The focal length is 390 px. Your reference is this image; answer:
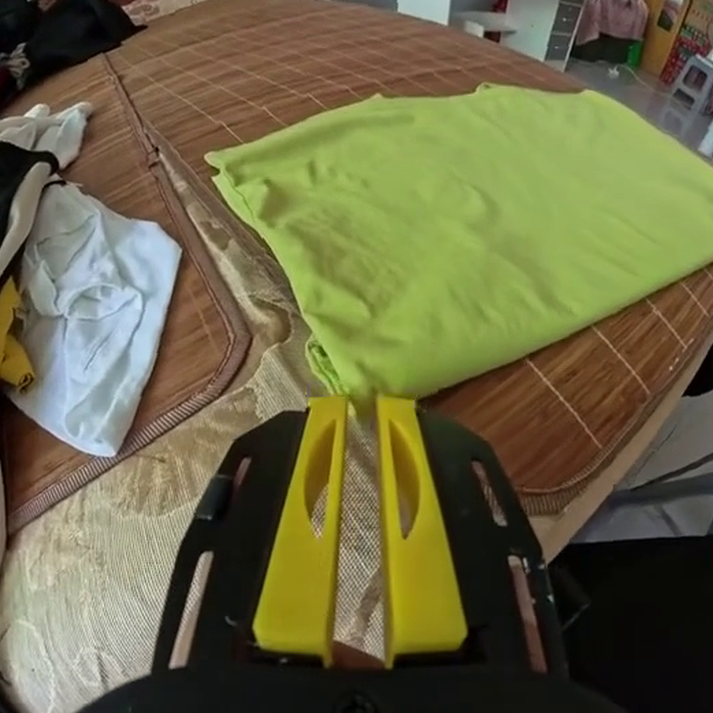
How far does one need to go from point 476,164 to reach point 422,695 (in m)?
0.44

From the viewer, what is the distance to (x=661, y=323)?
25.5cm

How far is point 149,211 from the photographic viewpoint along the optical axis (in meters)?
0.37

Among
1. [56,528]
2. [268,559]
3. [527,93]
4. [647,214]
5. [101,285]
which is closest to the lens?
[268,559]

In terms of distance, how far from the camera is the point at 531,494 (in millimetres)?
190

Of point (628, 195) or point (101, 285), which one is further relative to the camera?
point (628, 195)

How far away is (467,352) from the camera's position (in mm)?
220

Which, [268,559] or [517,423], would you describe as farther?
[517,423]

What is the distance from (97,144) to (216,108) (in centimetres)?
19.4

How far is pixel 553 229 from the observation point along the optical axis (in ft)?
1.01

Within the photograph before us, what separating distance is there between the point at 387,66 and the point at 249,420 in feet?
2.23

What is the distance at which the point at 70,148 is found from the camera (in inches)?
17.88

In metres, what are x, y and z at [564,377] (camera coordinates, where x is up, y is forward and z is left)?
(-0.010, 0.225, -0.132)

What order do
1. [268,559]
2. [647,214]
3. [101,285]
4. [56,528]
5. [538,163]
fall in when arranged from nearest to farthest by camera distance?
1. [268,559]
2. [56,528]
3. [101,285]
4. [647,214]
5. [538,163]

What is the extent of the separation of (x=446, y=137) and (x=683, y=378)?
1.153 feet

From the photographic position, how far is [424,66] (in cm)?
59.5

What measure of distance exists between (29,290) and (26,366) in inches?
3.29

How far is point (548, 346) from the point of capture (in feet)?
0.78

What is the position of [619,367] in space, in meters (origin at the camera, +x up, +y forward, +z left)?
(-0.003, 0.231, -0.180)

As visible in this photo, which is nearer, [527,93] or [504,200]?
[504,200]

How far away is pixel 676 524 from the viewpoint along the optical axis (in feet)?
1.78

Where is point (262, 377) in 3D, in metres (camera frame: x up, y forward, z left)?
(-0.012, 0.237, 0.059)

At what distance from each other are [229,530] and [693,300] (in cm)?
39.6
